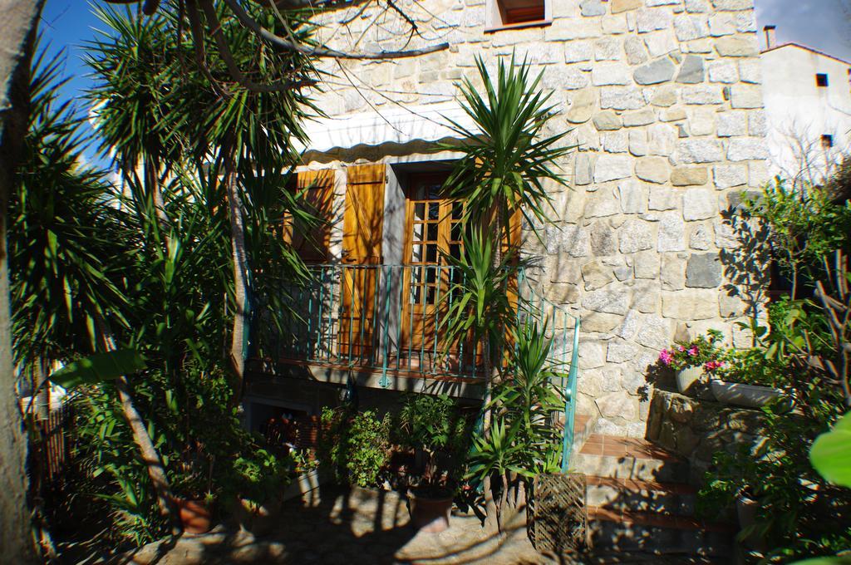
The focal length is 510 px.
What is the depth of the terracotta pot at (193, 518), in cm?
403.9
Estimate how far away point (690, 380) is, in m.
4.50
